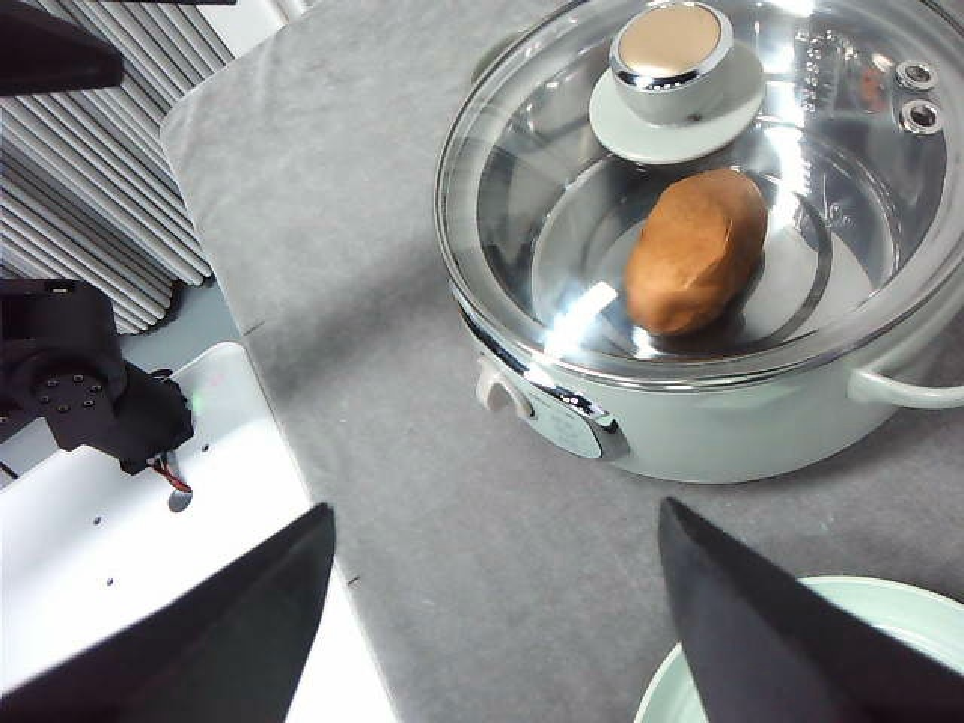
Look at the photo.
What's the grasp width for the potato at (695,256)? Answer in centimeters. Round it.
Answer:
around 6 centimeters
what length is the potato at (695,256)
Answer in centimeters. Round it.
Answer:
around 9 centimeters
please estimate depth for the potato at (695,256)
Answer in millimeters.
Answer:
around 319 millimeters
